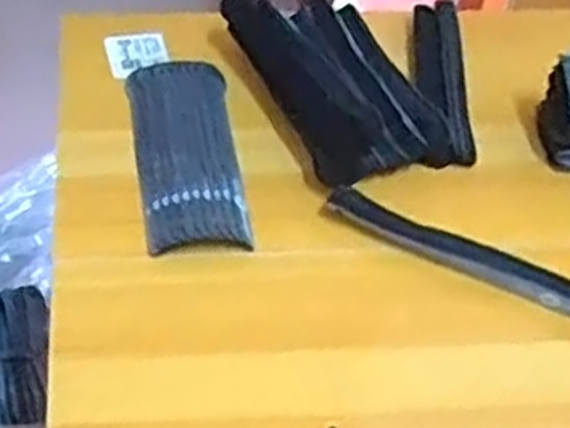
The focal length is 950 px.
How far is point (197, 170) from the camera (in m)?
0.693
